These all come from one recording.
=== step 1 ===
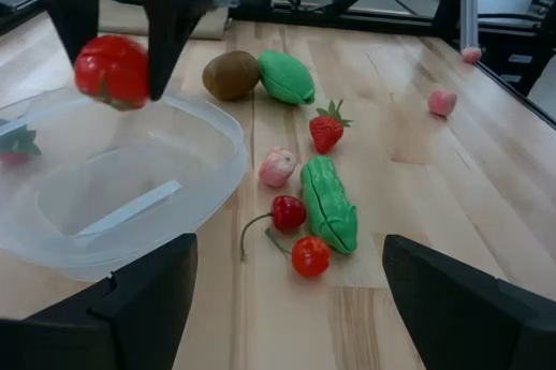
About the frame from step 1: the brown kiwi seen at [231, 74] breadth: 61 mm
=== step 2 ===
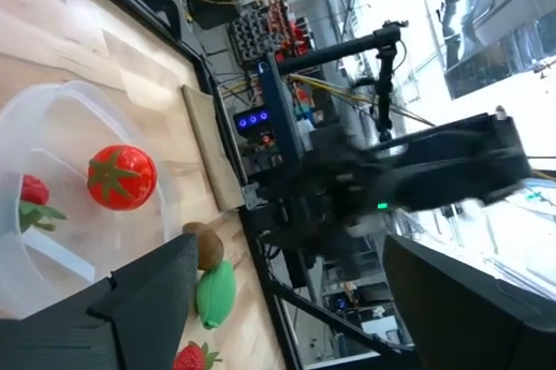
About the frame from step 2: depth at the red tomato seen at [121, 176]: 257 mm
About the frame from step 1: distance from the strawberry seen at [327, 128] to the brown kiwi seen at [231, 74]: 121 mm
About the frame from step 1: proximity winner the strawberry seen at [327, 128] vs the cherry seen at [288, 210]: The cherry
